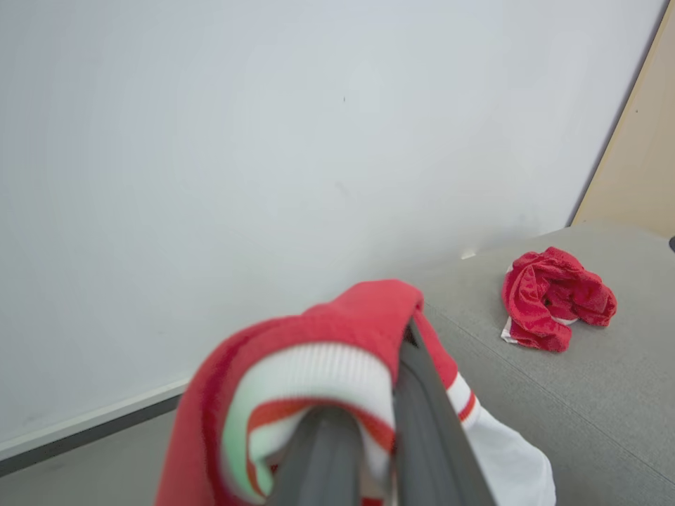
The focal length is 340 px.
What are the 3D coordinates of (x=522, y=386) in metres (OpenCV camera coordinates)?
(0.255, 0.186, 0.440)

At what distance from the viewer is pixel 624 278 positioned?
2.045 ft

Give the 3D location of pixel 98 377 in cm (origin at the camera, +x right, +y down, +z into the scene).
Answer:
(-40.2, 21.0, 58.6)

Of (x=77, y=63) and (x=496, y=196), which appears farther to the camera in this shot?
(x=496, y=196)

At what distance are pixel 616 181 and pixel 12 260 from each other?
5.959 ft

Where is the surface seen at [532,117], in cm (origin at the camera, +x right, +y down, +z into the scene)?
(57.4, -40.1, 96.6)

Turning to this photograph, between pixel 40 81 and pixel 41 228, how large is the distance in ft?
0.583

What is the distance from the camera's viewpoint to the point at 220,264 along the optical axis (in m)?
0.628

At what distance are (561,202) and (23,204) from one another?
164.7 cm

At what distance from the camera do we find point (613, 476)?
1.143 ft

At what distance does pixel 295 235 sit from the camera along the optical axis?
2.280 feet

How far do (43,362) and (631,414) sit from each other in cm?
82.3

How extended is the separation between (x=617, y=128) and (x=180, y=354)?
1.705m

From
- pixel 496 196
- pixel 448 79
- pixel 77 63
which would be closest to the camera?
pixel 77 63

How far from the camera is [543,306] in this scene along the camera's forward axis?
477mm

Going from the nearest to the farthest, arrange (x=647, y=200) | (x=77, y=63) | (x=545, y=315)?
(x=77, y=63) → (x=545, y=315) → (x=647, y=200)

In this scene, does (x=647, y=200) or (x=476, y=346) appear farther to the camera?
(x=647, y=200)

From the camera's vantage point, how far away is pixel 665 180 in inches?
46.21

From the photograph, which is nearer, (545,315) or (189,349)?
(545,315)

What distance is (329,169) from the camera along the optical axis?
0.672 metres

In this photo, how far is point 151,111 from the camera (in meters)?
0.471

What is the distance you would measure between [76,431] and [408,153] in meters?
0.823

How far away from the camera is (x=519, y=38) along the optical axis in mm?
791
